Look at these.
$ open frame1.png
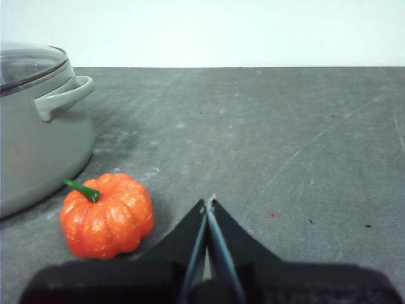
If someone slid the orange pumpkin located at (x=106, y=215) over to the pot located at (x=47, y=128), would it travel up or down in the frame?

up

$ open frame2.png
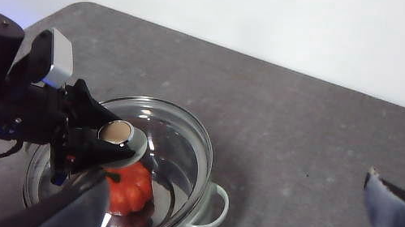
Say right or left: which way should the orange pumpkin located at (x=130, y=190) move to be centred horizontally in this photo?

right

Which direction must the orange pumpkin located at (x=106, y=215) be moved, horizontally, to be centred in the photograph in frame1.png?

right

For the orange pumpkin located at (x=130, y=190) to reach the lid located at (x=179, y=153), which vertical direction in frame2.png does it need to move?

up

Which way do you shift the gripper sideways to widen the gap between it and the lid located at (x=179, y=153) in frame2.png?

right

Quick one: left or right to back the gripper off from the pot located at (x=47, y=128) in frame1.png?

right

